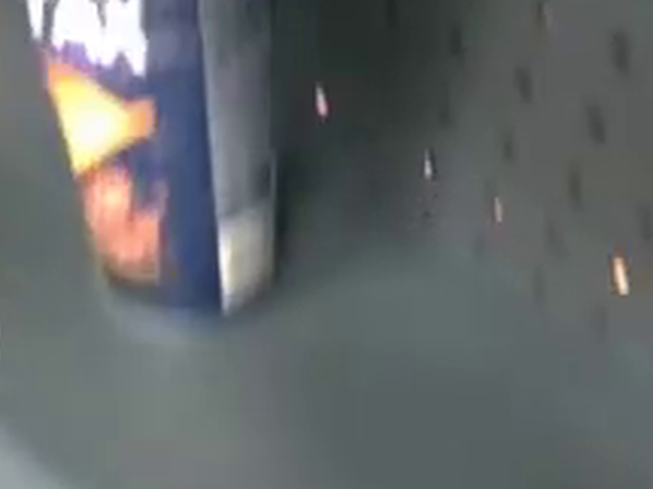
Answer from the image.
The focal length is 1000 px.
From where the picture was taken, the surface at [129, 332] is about 0.364 m away.
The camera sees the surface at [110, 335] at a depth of 0.362 m.
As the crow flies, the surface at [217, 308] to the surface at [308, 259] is 0.056 m.
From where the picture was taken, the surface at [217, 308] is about 0.343 m away.
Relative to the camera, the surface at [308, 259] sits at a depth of 0.388 m.
